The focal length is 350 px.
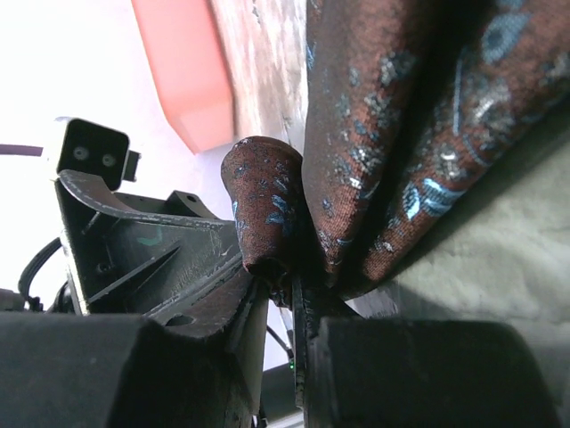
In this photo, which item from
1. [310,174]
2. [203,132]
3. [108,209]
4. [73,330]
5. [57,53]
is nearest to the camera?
[73,330]

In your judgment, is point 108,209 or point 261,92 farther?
point 261,92

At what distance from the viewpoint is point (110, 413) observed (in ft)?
0.095

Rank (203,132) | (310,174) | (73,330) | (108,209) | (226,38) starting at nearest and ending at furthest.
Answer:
(73,330), (310,174), (108,209), (226,38), (203,132)

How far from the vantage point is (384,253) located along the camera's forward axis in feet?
0.244

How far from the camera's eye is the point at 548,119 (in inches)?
1.44

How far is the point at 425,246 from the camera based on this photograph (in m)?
0.069

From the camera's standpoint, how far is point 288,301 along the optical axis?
0.117m

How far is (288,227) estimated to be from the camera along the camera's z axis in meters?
0.101

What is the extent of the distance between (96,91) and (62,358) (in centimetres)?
75.4

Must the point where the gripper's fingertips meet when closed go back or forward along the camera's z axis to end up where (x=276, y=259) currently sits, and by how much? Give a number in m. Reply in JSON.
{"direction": "back", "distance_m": 0.051}

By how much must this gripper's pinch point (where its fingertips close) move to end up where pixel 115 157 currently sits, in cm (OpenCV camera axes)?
(-11.6, -5.6, 8.9)

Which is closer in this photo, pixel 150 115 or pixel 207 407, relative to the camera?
pixel 207 407

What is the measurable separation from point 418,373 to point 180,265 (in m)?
0.134

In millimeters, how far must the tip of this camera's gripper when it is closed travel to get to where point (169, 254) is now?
48

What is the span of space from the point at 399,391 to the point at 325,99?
5.0 centimetres

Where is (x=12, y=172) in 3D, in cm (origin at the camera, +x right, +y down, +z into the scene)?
(-51.8, -7.4, 64.2)

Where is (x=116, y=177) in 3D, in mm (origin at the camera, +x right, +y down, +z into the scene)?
(-122, -24, 242)

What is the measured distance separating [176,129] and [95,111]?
0.312 meters

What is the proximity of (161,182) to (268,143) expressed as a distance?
24.87 inches

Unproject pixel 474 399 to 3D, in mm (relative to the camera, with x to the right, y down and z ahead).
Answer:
(15, 16, 29)

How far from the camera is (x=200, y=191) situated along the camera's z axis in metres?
0.704

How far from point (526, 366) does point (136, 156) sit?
27.3 centimetres

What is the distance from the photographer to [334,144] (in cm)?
6.3

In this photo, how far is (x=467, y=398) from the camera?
29 mm

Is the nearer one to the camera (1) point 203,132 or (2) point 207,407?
(2) point 207,407

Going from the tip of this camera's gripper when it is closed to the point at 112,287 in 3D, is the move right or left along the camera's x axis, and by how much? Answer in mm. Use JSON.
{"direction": "left", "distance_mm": 73}
